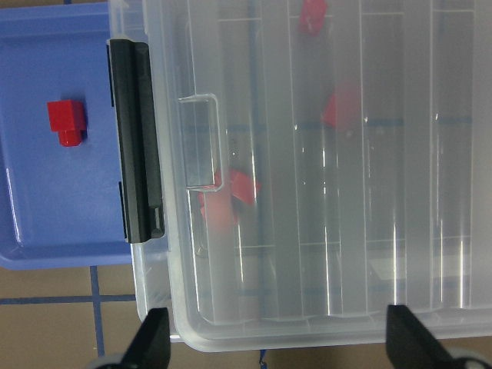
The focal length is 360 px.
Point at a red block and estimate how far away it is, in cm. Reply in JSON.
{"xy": [65, 113], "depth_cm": 45.1}
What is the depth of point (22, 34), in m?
0.46
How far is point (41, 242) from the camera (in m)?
0.50
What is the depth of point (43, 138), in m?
0.48
